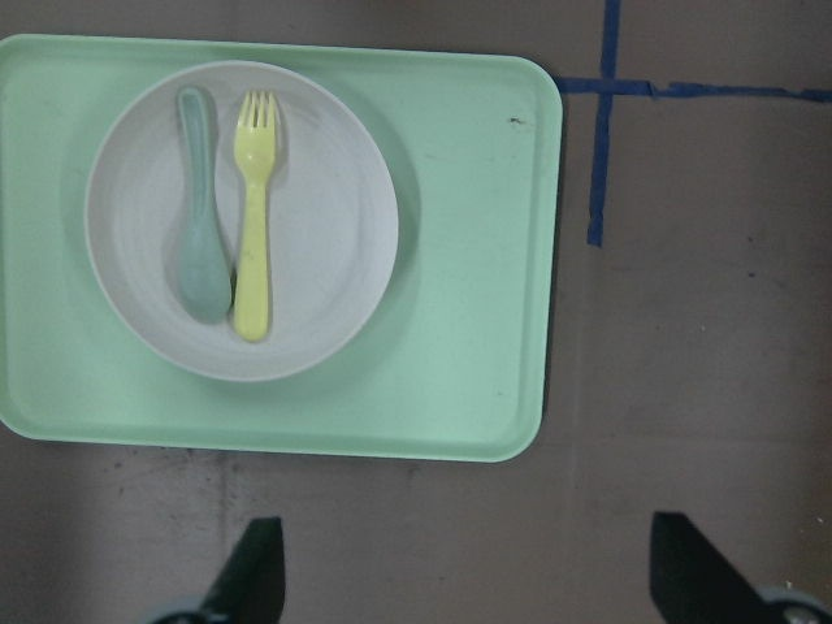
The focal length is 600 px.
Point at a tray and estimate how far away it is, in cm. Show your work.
Position in the image: (440, 377)
Endpoints: (263, 449), (282, 46)
Apparent span = √((282 - 263)² + (449 - 46)²) = 403 px
True span ≈ 27.1 cm
Distance from the camera = focal length · true span / apparent span = 600 · 27.1 / 403 = 40.3 cm
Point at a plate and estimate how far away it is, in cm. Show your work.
Position in the image: (333, 213)
Endpoints: (128, 107), (354, 333)
Apparent span = √((354 - 128)² + (333 - 107)²) = 320 px
True span ≈ 19.9 cm
Distance from the camera = focal length · true span / apparent span = 600 · 19.9 / 320 = 37.3 cm
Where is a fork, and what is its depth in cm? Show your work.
Position in the image: (255, 139)
Endpoints: (248, 339), (258, 91)
Apparent span = √((258 - 248)² + (339 - 91)²) = 248 px
True span ≈ 16.2 cm
Distance from the camera = focal length · true span / apparent span = 600 · 16.2 / 248 = 39.2 cm
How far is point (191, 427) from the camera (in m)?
0.41
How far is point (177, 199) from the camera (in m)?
0.40
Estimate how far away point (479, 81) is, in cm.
39.4
